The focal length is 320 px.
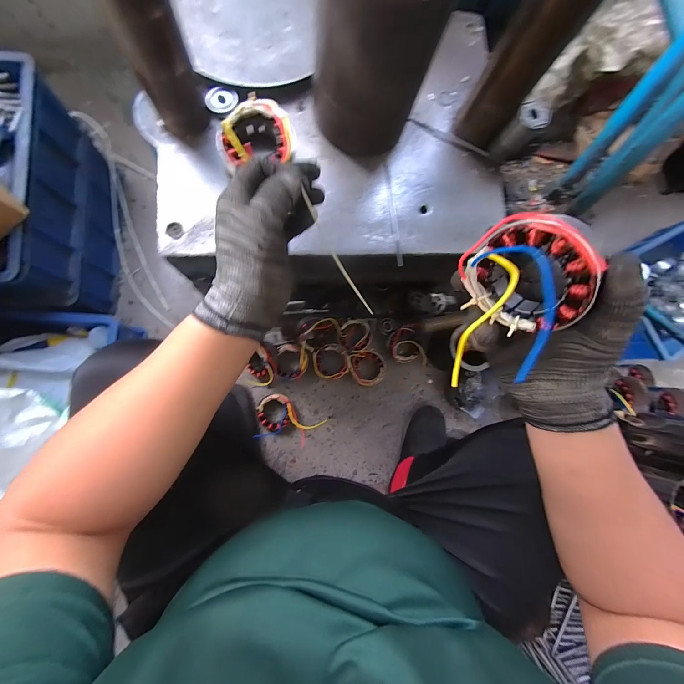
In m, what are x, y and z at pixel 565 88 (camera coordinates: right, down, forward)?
(0.359, -0.406, 0.512)

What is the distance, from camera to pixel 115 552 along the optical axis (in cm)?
29.0

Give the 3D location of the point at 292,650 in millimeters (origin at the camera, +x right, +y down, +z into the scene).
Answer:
(-36, 226, 234)

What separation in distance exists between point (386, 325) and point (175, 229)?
57.7 centimetres

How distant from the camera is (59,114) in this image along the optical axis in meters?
0.614

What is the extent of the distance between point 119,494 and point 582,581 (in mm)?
446

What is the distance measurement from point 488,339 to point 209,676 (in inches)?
11.99

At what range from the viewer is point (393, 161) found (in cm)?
43.9

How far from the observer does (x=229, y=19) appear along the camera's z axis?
1.360ft

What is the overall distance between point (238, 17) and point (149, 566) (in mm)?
686

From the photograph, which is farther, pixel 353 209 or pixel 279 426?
pixel 279 426

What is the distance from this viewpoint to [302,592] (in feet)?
0.900

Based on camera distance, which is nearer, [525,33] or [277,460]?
[525,33]

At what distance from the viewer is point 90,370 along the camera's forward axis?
0.346 m

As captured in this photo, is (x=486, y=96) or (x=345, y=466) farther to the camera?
(x=345, y=466)

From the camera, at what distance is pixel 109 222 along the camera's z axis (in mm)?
760

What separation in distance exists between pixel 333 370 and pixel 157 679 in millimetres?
620

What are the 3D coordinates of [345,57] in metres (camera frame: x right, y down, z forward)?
(0.003, -0.277, 0.311)

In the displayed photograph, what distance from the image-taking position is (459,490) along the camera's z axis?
0.430 m

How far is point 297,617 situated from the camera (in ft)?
0.840

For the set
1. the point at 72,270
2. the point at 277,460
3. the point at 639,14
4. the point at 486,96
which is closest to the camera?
the point at 486,96

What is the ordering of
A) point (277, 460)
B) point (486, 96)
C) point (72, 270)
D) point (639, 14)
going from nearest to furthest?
1. point (486, 96)
2. point (639, 14)
3. point (72, 270)
4. point (277, 460)

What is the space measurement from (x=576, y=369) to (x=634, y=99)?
1.341 ft
